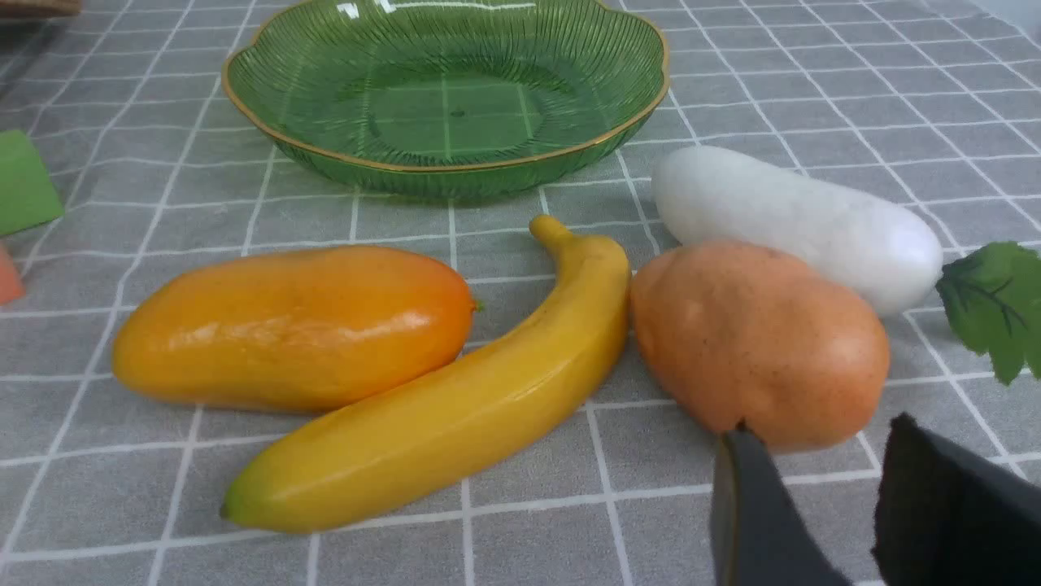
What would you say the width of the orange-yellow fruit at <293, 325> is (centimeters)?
5.7 centimetres.

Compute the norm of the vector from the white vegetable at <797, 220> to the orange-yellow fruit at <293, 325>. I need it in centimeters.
19.2 centimetres.

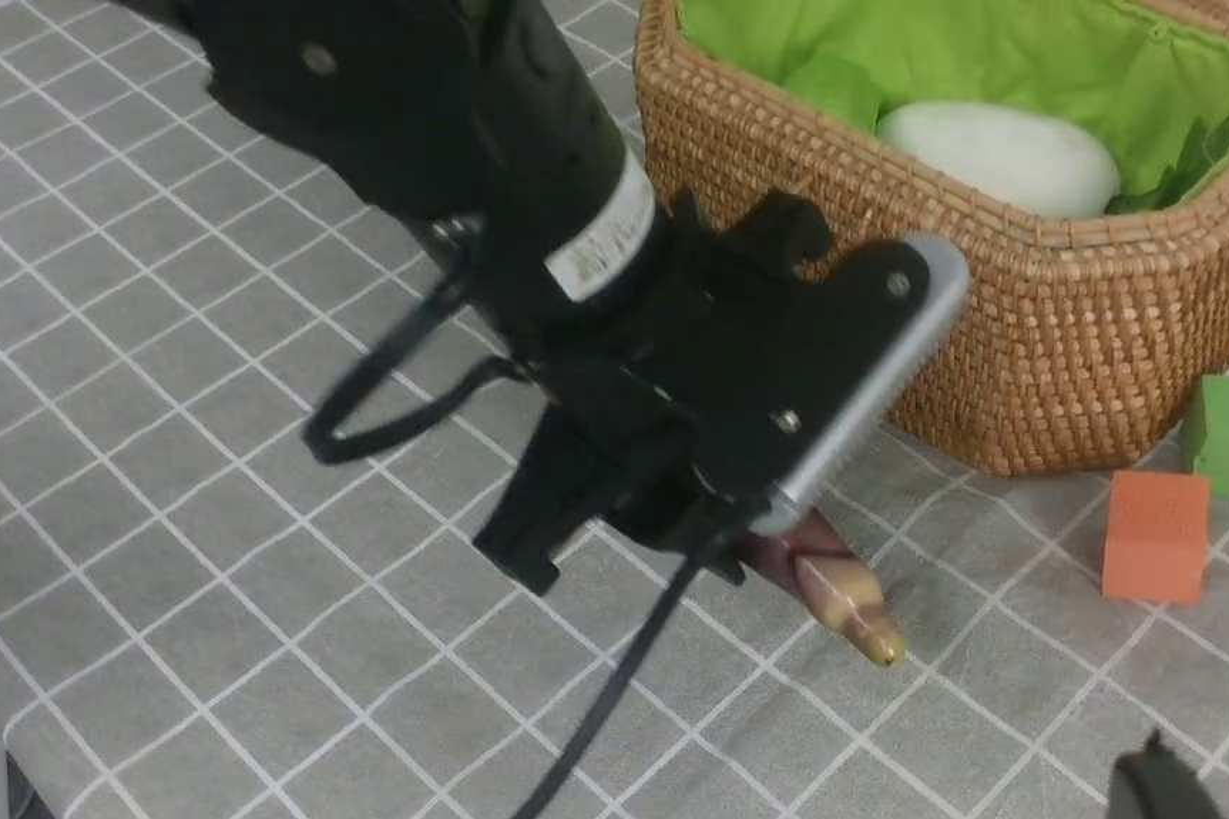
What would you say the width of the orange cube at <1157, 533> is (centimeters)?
3.6 centimetres.

